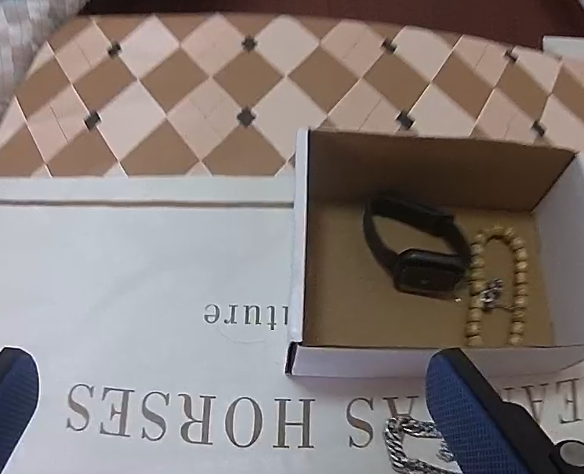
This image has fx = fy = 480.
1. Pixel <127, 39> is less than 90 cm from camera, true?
Yes.
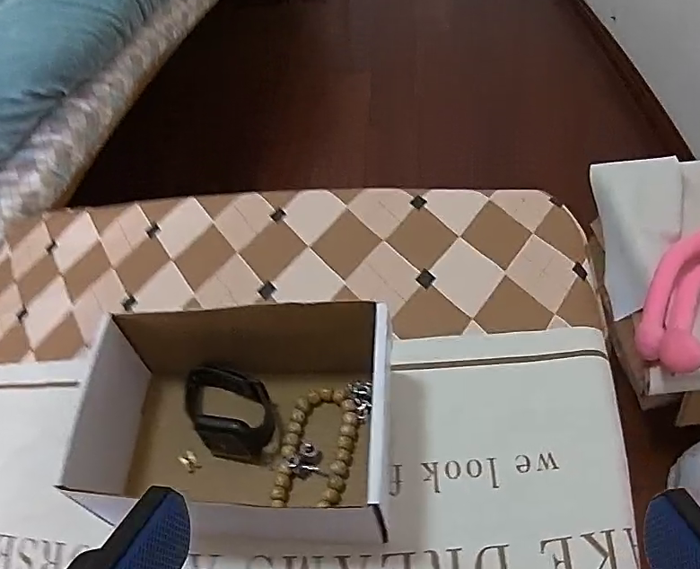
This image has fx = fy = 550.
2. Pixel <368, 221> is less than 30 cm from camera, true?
No.
